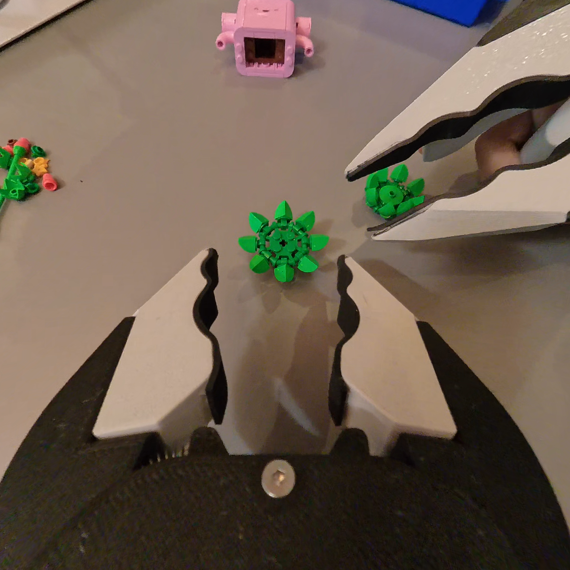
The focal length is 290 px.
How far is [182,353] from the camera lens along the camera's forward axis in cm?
7.9

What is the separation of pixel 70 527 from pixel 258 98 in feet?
0.89

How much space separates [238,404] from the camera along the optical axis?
149 mm

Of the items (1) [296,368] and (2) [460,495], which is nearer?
(2) [460,495]

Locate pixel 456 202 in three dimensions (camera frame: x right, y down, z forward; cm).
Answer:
(6.3, -3.0, 10.6)

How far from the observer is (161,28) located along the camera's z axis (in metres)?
0.26

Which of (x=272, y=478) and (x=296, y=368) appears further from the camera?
(x=296, y=368)

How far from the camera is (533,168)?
3.98 inches

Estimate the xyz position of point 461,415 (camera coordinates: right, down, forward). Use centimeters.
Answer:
(4.0, 2.9, 6.5)

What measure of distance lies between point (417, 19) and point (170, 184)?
0.30m

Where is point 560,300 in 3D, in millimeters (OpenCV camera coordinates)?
(171, 9, 178)

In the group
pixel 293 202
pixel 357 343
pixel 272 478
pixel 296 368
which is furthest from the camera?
pixel 293 202

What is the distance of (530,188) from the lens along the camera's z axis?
0.331 ft

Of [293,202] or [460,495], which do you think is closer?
[460,495]

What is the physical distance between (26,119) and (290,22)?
21.3 cm

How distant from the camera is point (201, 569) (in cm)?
4.1

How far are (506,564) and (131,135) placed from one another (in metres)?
0.27

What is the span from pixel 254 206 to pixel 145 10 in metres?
0.25

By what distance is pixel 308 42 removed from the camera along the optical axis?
0.23 metres

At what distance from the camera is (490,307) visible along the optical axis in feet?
0.57

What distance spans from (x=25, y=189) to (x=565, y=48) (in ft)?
0.93

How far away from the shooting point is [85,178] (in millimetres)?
198

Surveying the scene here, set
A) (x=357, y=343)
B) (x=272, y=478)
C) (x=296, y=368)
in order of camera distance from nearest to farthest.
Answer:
(x=272, y=478) → (x=357, y=343) → (x=296, y=368)
